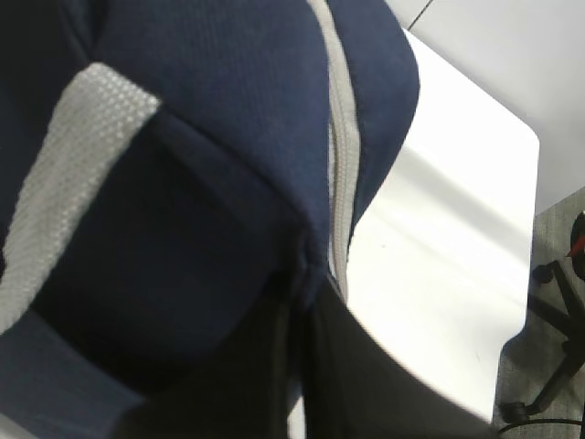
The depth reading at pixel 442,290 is 0.431 m.
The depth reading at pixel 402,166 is 0.517 m.
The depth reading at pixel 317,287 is 0.107 m.
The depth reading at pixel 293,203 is 0.106 m.
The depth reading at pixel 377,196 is 0.469 m.
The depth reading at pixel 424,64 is 0.697 m.
